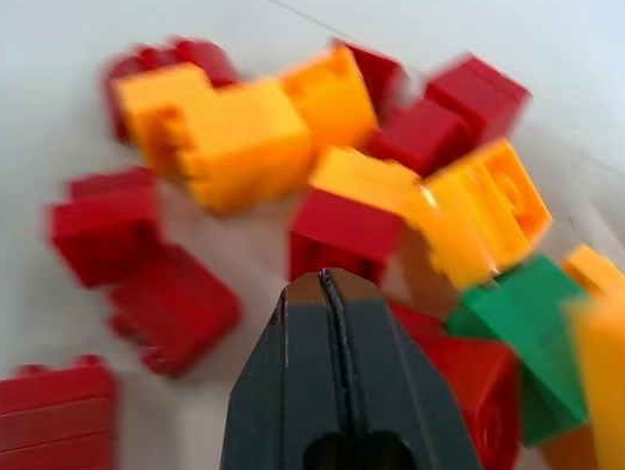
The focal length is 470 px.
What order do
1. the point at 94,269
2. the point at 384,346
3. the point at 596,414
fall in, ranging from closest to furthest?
the point at 384,346 → the point at 596,414 → the point at 94,269

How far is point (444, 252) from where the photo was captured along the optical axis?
133 mm

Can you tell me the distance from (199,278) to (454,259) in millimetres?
73

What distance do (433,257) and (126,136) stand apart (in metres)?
0.118

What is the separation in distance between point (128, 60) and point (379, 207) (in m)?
0.111

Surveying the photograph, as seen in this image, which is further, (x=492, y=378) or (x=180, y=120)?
(x=180, y=120)

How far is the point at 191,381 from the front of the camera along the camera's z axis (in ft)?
0.420

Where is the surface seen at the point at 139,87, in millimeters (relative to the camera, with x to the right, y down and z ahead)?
(-58, -49, 154)

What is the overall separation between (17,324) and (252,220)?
7.9cm

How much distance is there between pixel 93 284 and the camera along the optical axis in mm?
137

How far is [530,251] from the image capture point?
137 mm

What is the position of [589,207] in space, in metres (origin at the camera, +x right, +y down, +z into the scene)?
(0.111, -0.011, 0.188)

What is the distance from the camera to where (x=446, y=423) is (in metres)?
0.059

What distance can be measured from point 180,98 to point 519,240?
11.3 cm

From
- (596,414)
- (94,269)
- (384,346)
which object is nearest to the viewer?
(384,346)

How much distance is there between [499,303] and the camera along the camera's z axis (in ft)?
0.400

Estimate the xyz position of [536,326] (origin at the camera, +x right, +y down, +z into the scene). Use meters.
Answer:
(0.057, 0.023, 0.118)

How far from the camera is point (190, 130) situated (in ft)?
0.472

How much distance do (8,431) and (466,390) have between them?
0.103 metres

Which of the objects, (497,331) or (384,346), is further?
(497,331)

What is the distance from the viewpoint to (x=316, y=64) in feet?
0.552

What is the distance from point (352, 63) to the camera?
170 millimetres

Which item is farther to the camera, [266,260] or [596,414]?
[266,260]
